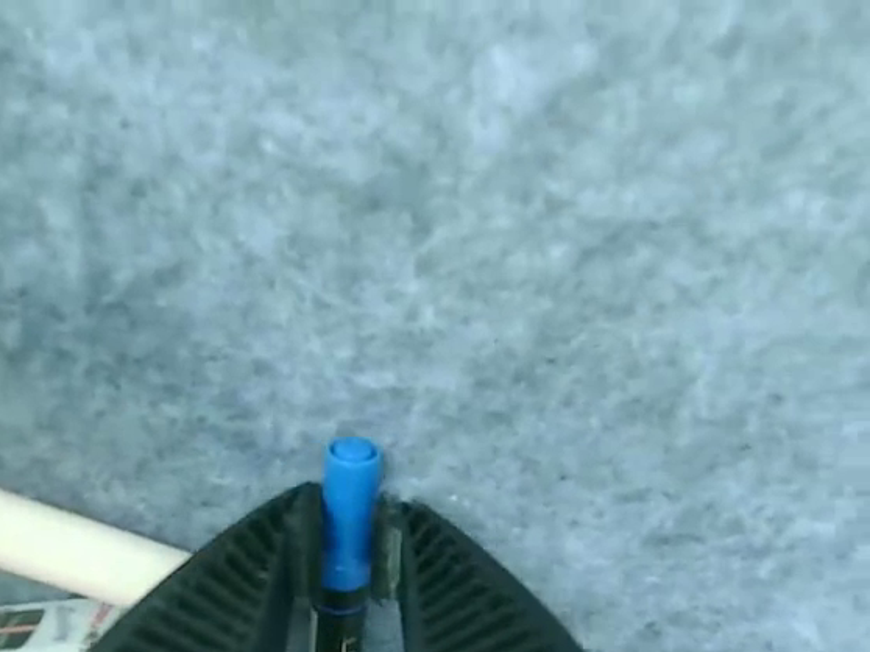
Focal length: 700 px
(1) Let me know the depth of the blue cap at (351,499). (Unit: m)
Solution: 0.113 m
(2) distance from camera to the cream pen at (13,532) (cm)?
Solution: 11.6 cm
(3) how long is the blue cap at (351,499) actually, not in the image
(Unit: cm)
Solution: 2.6 cm
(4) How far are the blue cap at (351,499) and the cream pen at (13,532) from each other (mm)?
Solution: 56 mm
